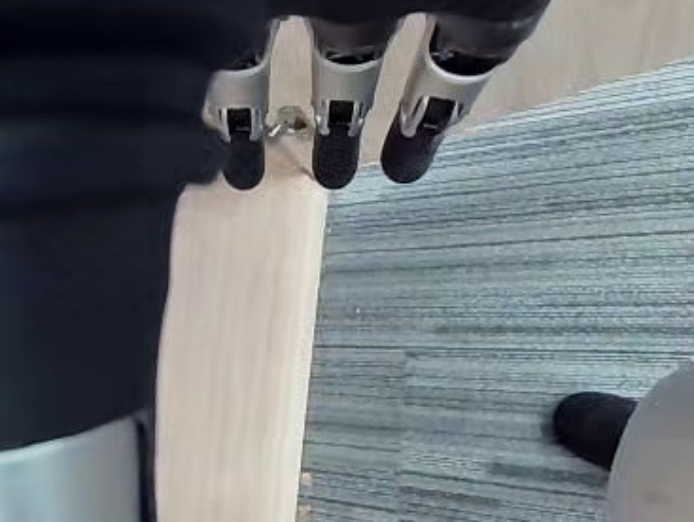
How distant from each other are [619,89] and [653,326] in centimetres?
26.4

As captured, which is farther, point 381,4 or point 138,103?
point 381,4

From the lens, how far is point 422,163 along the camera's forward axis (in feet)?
0.583

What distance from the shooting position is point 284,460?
643 mm

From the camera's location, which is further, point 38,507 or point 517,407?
point 517,407

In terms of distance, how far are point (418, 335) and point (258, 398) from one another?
200 millimetres

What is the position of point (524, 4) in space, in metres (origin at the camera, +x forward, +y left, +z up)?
(0.092, -0.025, 0.037)

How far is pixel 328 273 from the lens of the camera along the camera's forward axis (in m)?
0.744

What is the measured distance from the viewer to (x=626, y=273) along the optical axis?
63.3cm

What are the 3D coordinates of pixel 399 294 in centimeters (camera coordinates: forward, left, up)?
(70.3, -6.1, -4.1)

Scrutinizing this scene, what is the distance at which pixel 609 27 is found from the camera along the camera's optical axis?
560mm

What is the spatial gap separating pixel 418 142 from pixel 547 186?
558 millimetres

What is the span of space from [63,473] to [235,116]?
4.39 inches

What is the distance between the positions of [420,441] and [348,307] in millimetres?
181

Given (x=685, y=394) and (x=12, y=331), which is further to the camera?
(x=685, y=394)

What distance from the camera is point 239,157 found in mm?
162

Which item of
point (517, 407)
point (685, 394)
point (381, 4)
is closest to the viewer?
point (381, 4)

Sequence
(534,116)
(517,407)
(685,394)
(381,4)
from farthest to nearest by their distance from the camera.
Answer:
(534,116)
(517,407)
(685,394)
(381,4)

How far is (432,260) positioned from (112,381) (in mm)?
659

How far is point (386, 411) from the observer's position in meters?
0.662

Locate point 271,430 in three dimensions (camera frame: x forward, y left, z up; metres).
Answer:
(0.635, 0.086, -0.194)

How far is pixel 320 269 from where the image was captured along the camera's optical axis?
745 mm

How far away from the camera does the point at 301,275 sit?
0.712 metres
